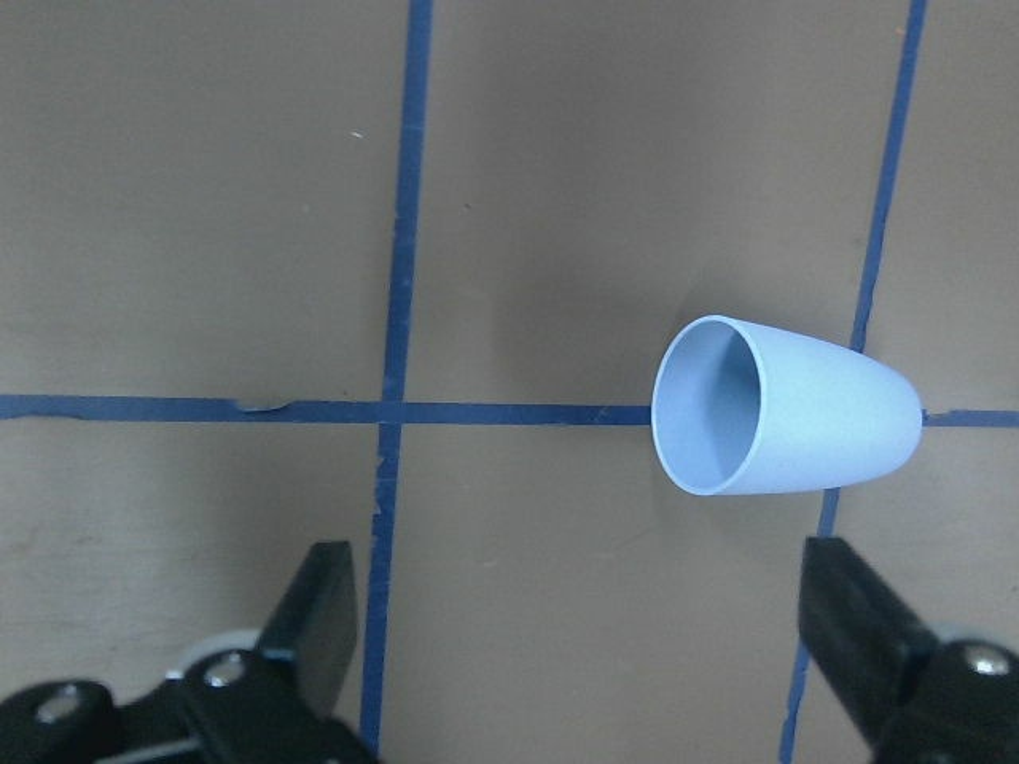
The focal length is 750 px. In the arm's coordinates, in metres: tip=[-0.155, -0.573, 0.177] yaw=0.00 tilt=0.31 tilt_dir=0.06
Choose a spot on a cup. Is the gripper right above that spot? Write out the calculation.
Cup: at (766, 389)
Where the gripper would land: (432, 396)
Offset right in the image ≈ 0.117 m
Offset up in the image ≈ 0.008 m
Image right, in the arm's axes = (cos(yaw), sin(yaw)) = (cos(0.00), sin(0.00)) = (1.000, 0.000)
Image up, in the arm's axes = (-sin(yaw), cos(yaw)) = (0.000, 1.000)
Move = offset right × image right + offset up × image up = 0.117 × (1.000, 0.000) + 0.008 × (0.000, 1.000) = (0.117, 0.008) m
Target = tip + move = (-0.155, -0.573) + (0.117, 0.008) = (-0.038, -0.565) m
Length of the move = √(0.117² + 0.008²) = 0.117 m
Lined up (within 0.02 m)? 0.117 ≥ 0.02, so no
